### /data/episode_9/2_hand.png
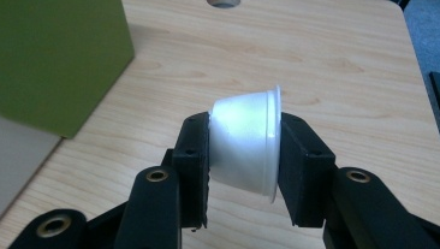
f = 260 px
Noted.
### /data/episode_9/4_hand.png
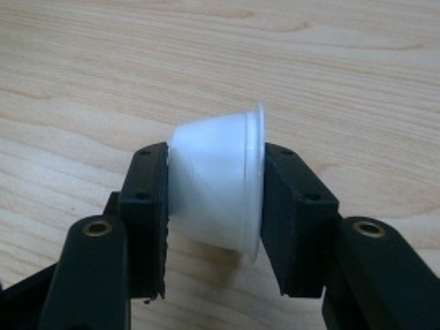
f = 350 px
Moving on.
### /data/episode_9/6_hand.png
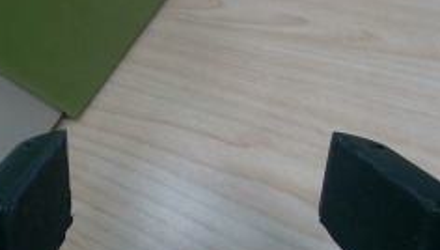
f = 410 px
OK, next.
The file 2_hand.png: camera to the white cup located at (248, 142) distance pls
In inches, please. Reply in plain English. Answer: Approximately 3.6 inches.
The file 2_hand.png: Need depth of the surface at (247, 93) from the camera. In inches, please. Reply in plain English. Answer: 10.2 inches or so.
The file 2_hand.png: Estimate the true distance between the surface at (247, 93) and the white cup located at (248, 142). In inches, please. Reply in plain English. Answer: I'd say 6.8 inches.
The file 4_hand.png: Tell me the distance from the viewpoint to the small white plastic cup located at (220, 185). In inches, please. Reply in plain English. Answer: Depth: 3.7 inches.
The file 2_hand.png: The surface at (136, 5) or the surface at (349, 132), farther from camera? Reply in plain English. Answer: The surface at (136, 5) is the more distant one.
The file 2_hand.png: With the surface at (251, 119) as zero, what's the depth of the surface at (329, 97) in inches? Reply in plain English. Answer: The surface at (329, 97) sits 6.5 inches further back.
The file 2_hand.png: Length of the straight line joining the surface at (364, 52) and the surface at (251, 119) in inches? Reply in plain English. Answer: Estimated: 11.0 inches.
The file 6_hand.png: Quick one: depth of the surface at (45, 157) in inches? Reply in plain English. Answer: That's 3.1 inches.
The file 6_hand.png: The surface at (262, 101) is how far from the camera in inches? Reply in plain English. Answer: The camera is 7.9 inches from the surface at (262, 101).
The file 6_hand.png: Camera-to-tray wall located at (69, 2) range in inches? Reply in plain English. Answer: The depth is 6.1 inches.
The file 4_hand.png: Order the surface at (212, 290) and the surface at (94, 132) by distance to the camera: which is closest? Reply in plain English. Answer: The surface at (212, 290), by the look of it.
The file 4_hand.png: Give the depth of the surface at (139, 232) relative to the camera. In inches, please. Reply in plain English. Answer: The surface at (139, 232) sits about 2.9 inches away.
